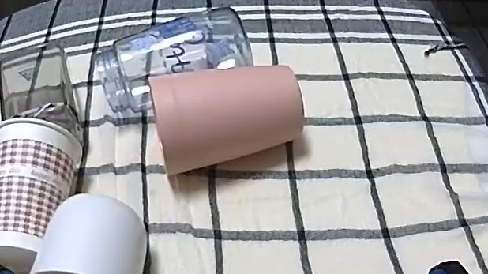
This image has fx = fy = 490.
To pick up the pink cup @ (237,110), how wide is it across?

6.5 centimetres

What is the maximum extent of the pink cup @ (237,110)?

10.7 centimetres

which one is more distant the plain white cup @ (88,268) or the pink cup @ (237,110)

the pink cup

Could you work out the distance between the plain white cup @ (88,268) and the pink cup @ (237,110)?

15.2 centimetres

